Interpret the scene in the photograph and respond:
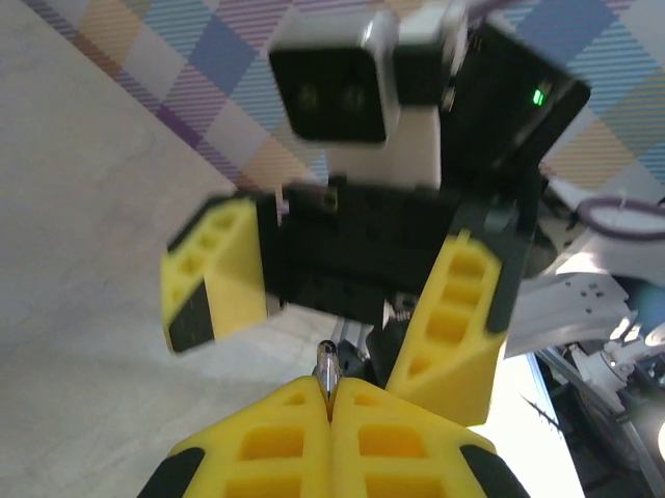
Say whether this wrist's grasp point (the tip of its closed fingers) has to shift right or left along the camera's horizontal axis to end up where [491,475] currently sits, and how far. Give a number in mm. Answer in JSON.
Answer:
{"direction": "right", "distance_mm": 22}

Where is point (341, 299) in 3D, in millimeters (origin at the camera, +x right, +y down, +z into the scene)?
(7, 23, 193)

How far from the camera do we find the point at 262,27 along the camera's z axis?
617mm

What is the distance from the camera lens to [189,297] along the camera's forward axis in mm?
137

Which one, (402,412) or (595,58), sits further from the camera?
(595,58)

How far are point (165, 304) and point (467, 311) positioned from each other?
96 mm

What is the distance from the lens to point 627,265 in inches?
12.66

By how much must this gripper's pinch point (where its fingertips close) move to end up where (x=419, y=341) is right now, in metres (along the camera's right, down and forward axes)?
(0.024, -0.010, 0.018)

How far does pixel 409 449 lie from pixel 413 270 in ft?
0.36

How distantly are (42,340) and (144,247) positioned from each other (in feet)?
0.50

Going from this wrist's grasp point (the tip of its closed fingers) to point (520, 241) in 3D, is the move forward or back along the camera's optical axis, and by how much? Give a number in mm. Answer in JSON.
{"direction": "forward", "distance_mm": 39}

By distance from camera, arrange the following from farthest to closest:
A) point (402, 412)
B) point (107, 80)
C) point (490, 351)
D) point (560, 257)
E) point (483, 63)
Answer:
point (107, 80) → point (560, 257) → point (483, 63) → point (490, 351) → point (402, 412)

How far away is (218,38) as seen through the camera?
0.64m

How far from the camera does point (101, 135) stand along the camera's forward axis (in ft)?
1.70

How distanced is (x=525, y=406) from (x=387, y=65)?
0.89 meters

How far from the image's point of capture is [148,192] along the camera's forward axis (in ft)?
1.67

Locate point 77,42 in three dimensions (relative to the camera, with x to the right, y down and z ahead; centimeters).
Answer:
(-42.3, -35.4, 68.5)

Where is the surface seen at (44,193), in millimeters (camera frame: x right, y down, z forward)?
(-284, -57, 406)

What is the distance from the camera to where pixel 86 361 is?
32.8 centimetres

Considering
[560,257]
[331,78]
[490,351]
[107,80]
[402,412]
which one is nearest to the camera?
[402,412]

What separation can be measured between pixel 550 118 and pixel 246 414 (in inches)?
7.93

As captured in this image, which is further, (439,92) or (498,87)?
(498,87)

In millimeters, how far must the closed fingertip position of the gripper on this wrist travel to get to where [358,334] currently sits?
523

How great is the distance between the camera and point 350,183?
0.18 meters

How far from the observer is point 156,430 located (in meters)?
0.33

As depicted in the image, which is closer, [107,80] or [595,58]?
[595,58]

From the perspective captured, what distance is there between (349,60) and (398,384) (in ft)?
0.33
